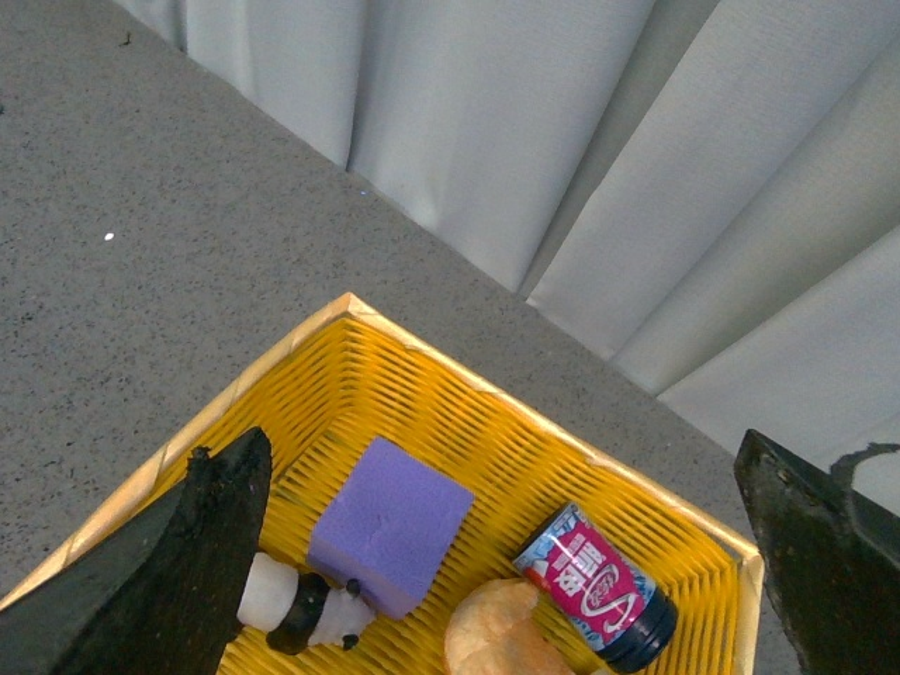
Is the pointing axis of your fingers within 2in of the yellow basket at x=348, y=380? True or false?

false

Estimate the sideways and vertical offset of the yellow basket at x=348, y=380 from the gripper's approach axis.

The sideways and vertical offset from the gripper's axis to the yellow basket at x=348, y=380 is 0.073m left and 0.126m down.

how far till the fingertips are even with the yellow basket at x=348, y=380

The yellow basket at x=348, y=380 lies ahead of the gripper tips, along the gripper axis, by 0.212m.

